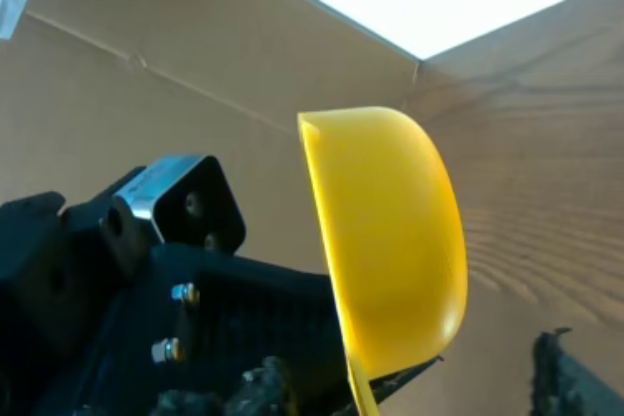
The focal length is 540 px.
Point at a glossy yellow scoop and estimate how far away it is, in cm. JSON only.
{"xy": [378, 175], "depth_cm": 12.3}
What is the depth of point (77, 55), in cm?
77.4
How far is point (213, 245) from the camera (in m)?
0.201
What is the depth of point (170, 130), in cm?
83.0
